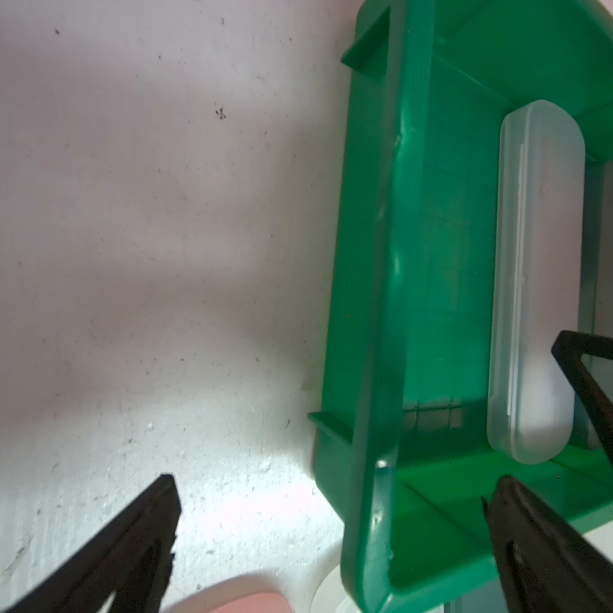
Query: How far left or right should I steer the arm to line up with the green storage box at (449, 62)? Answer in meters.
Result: Right: 0.066 m
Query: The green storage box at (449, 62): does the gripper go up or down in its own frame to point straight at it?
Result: Up
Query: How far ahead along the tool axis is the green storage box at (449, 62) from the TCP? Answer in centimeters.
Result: 17.0 cm
